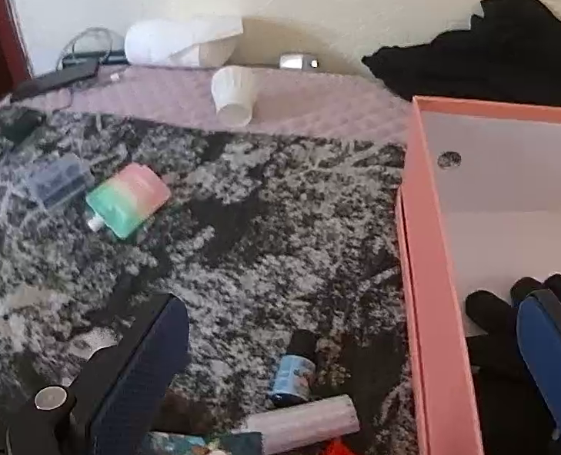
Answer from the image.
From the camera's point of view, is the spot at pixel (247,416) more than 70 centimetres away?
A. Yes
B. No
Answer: B.
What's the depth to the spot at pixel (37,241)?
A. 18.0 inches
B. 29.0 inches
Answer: A.
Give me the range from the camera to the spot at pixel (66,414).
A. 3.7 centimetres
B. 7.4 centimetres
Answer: B.
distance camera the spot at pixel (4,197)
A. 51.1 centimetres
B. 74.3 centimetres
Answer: A.
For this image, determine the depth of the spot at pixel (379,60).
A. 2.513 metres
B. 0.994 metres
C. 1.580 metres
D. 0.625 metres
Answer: D.
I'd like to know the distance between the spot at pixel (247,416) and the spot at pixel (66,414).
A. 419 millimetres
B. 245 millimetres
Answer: B.
